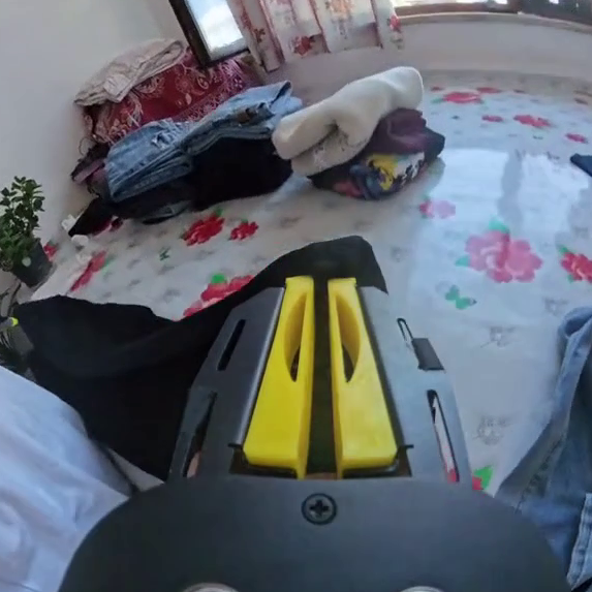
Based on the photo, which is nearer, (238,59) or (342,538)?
(342,538)

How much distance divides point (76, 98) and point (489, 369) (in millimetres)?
2093

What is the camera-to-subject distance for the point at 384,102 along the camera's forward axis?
0.47 m

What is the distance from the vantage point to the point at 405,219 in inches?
21.19

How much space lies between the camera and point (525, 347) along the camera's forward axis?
12.20 inches

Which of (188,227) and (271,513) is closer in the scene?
(271,513)

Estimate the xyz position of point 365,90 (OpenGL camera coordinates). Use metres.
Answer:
(0.129, 0.390, -0.457)

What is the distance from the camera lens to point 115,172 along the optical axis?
75.9cm

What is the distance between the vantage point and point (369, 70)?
1.26m

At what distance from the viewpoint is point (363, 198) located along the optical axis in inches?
24.66

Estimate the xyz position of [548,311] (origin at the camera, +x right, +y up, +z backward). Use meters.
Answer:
(0.366, -0.026, -0.324)

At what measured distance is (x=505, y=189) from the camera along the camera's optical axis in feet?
1.65

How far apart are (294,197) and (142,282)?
46.1 cm

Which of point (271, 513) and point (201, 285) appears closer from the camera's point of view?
point (271, 513)

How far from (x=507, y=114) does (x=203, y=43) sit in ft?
5.28

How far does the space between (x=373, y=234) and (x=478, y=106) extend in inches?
32.88

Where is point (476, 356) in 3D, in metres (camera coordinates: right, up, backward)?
(0.236, -0.081, -0.330)

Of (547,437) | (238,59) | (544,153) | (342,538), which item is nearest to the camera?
(342,538)

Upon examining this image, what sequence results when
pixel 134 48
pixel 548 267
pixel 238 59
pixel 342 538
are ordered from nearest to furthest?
1. pixel 342 538
2. pixel 548 267
3. pixel 134 48
4. pixel 238 59

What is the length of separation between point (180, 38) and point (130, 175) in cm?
116.5

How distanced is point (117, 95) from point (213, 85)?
60.3cm

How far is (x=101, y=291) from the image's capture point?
2.513 feet

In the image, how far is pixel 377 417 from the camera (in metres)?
0.07
